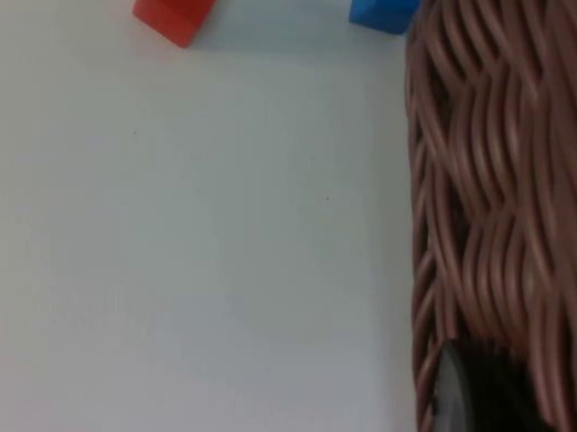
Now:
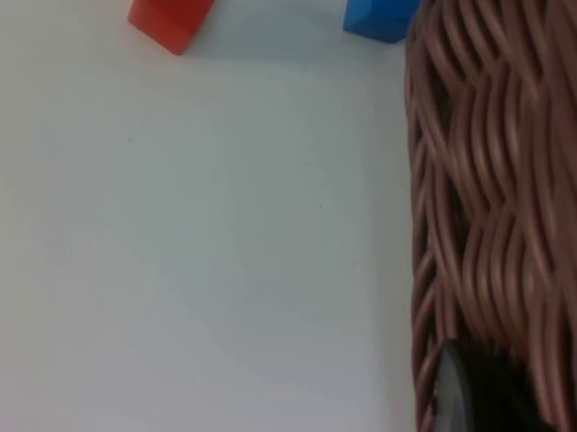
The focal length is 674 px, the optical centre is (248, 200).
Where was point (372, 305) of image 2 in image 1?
[379, 298]
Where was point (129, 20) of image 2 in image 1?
[134, 13]
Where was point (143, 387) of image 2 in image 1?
[152, 381]
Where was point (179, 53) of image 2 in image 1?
[184, 46]
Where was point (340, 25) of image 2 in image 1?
[345, 17]
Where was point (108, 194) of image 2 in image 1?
[115, 188]
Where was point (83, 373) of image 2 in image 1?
[91, 367]
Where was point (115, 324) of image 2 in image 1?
[123, 318]
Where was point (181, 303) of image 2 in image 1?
[188, 297]
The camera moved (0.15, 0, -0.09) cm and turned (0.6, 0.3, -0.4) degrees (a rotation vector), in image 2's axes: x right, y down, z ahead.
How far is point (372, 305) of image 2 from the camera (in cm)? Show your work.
Match in image 1: (379, 298)
Lens distortion: small
Corrected for the turn = (379, 298) rotated by (-0.6, -0.3, 0.4) degrees = (375, 306)
Shift in x = 375 − 372 = 3 px, too small to triangulate
Estimated depth ≈ 33.5 cm
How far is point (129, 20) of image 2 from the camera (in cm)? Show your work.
Match in image 1: (134, 13)
Lens distortion: small
Corrected for the turn = (134, 13) rotated by (-0.6, -0.3, 0.4) degrees = (132, 20)
Shift in x = 132 − 129 = 3 px, too small to triangulate
Estimated depth ≈ 31.1 cm
